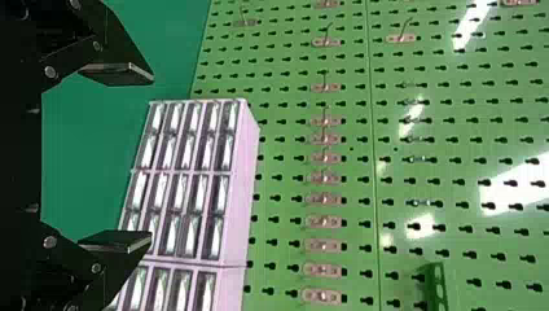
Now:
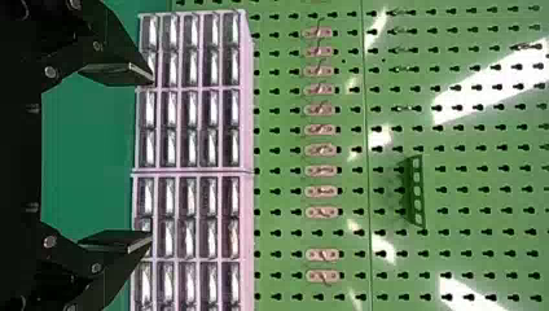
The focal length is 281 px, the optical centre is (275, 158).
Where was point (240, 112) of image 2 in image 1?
[227, 199]
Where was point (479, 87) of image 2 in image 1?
[514, 183]
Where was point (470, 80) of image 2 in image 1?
[502, 175]
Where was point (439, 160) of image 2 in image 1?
[471, 269]
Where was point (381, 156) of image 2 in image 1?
[395, 258]
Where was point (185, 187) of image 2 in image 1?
[157, 279]
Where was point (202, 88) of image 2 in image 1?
[193, 172]
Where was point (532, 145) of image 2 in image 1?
out of view
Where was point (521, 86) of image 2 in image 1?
out of view
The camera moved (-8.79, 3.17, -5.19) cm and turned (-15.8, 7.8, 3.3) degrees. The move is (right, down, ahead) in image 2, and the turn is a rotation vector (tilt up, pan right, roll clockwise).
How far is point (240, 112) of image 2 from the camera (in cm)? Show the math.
Same point in image 1: (227, 199)
Lens distortion: small
Corrected for the turn = (227, 199) rotated by (15.8, -7.8, -3.3) degrees = (187, 125)
Shift in x = 187 - 240 = -53 px
Pixels from centre = 187 - 275 = -88 px
Depth = (focal length · move right - pixels from centre · move ahead) / shift = (281 · (-8.79) - (-88) · (-5.19)) / (-53) = (-2469.99 - 456.72) / (-53) = -2926.71 / (-53) = 55.2 cm
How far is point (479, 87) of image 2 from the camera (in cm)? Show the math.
Same point in image 1: (514, 183)
Lens distortion: small
Corrected for the turn = (514, 183) rotated by (15.8, -7.8, -3.3) degrees = (457, 94)
Shift in x = 457 - 479 = -22 px
Pixels from centre = 457 - 275 = 182 px
Depth = (focal length · move right - pixels from centre · move ahead) / shift = (281 · (-8.79) - 182 · (-5.19)) / (-22) = (-2469.99 - (-944.58)) / (-22) = -1525.41 / (-22) = 69.3 cm
